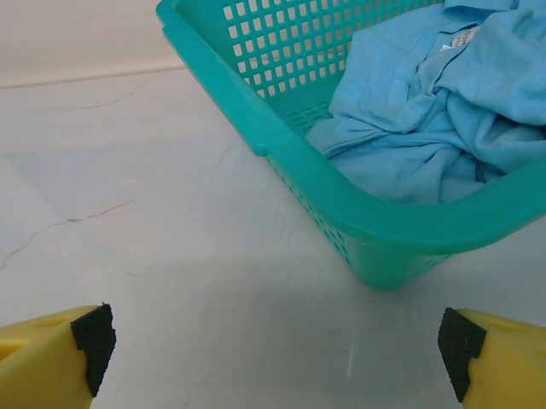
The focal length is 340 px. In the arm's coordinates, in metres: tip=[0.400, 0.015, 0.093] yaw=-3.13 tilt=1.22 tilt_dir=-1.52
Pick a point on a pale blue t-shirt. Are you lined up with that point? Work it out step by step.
Pale blue t-shirt: at (426, 111)
Spot straight below the gripper: (293, 396)
Error right in the image ≈ 0.096 m
Error up in the image ≈ 0.154 m
Image right, in the arm's axes = (cos(yaw), sin(yaw)) = (cos(-3.13), sin(-3.13)) = (-1.000, -0.012)
Image up, in the arm's axes = (-sin(yaw), cos(yaw)) = (0.012, -1.000)
Move = error right · image right + error up · image up = 0.096 · (-1.000, -0.012) + 0.154 · (0.012, -1.000) = (-0.094, -0.155) m
Goal = tip + move = (0.400, 0.015) + (-0.094, -0.155) = (0.306, -0.140) m
Length of the move = √((-0.094)² + (-0.155)²) = 0.181 m
Lined up (within 0.02 m)? 0.181 ≥ 0.02, so no
